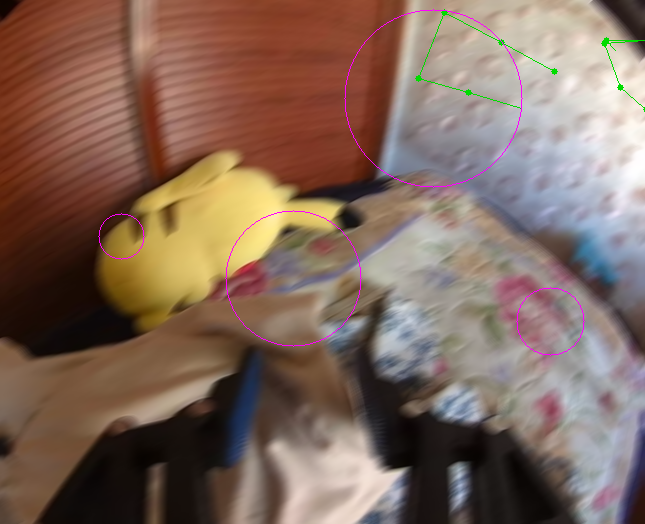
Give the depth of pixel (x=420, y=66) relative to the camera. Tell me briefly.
I'd estimate 134.3 centimetres.
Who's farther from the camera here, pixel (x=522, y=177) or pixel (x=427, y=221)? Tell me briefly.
Pixel (x=522, y=177).
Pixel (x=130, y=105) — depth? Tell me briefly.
I'd say 34.7 centimetres.
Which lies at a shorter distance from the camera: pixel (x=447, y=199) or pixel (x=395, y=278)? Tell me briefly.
It looks like pixel (x=395, y=278) is nearer.
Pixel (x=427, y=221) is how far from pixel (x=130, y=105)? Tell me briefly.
About 79.2 centimetres apart.
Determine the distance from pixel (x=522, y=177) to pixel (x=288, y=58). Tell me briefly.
Somewhere around 138.7 centimetres.
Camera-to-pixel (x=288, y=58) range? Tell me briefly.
Roughly 49.5 centimetres from the viewpoint.
